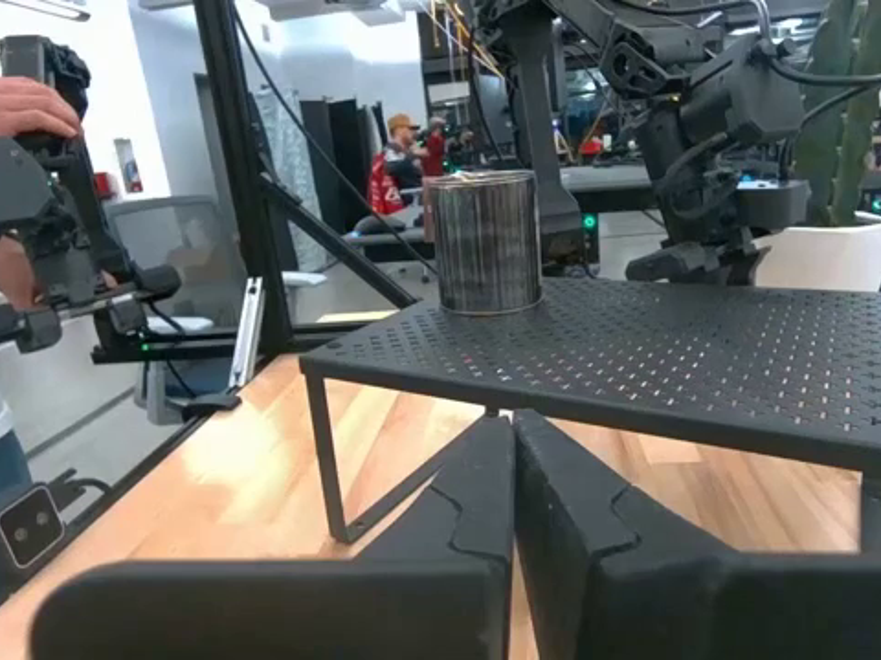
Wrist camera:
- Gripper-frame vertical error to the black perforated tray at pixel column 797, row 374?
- down: 0.056 meters
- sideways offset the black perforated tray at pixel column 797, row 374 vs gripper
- right: 0.143 meters
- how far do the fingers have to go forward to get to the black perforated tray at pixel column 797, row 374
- 0.149 meters
